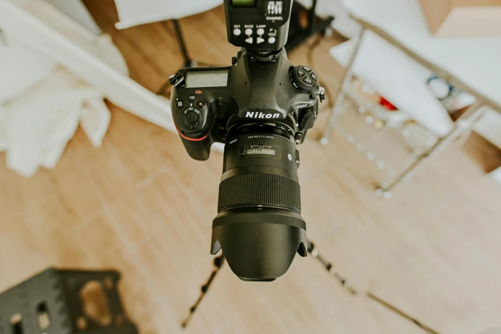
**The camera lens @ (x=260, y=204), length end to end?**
14.5cm

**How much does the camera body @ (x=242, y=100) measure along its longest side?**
14.3cm

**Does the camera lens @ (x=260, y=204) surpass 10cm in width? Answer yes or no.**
no

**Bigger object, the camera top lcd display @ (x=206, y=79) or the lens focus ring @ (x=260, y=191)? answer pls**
the lens focus ring

